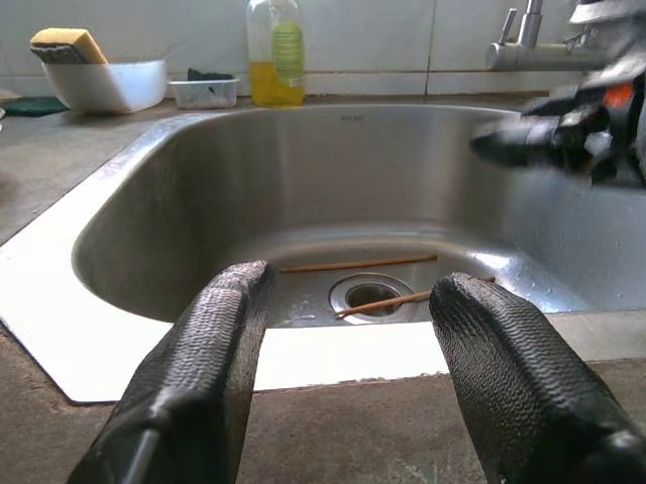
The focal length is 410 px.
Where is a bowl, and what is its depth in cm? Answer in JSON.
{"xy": [117, 88], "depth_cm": 45.1}
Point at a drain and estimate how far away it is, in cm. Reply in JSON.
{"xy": [359, 289], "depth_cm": 52.4}
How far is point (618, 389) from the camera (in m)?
0.108
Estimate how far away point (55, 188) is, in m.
0.262
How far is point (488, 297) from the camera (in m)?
0.081
